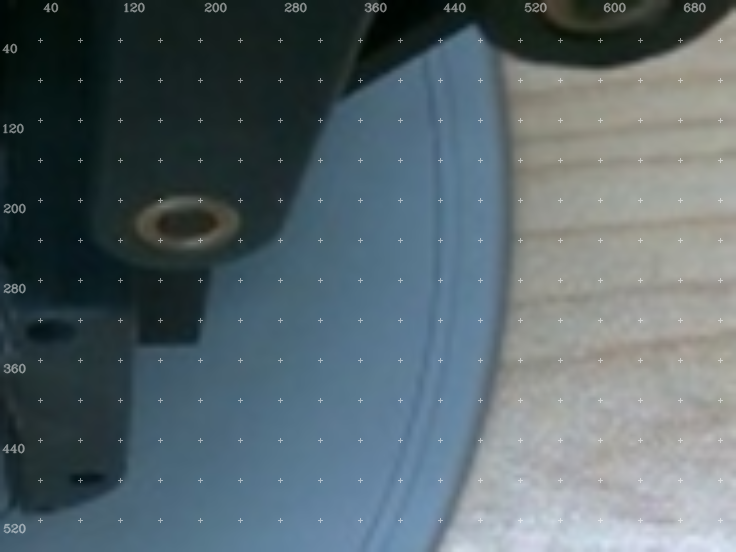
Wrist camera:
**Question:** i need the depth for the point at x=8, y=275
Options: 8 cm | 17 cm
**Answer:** 8 cm

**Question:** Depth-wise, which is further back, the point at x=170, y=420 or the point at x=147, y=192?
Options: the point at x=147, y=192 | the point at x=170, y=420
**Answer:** the point at x=170, y=420

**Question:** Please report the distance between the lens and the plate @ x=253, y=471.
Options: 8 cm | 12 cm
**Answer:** 12 cm

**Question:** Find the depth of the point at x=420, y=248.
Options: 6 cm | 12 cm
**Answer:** 12 cm

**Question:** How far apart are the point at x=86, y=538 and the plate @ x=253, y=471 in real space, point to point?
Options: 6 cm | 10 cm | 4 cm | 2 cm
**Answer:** 2 cm

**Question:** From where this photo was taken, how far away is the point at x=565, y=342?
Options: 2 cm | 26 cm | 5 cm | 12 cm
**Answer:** 12 cm

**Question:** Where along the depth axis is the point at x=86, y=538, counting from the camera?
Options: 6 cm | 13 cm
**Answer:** 13 cm

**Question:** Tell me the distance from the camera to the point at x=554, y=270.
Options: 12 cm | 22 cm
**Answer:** 12 cm

